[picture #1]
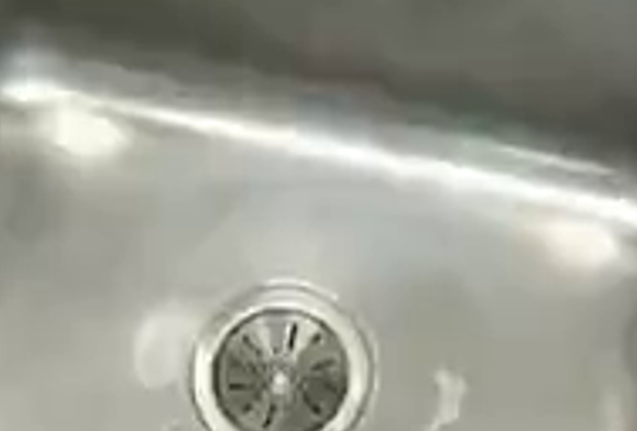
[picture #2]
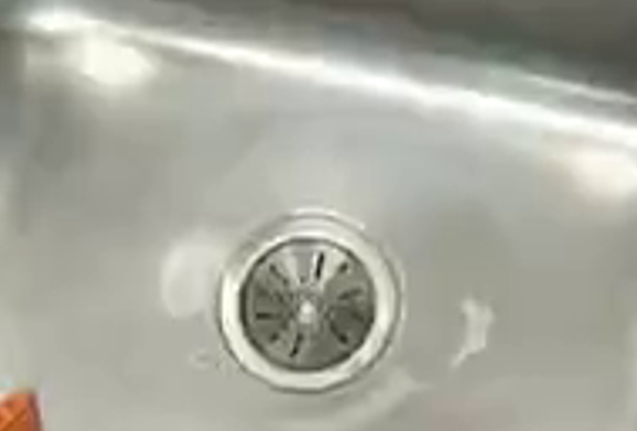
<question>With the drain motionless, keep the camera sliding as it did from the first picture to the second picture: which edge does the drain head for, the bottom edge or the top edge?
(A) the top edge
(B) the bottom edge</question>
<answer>(A) the top edge</answer>
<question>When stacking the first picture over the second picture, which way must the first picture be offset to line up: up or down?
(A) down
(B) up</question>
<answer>(B) up</answer>
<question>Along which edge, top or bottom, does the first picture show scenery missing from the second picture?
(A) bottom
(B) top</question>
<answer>(B) top</answer>
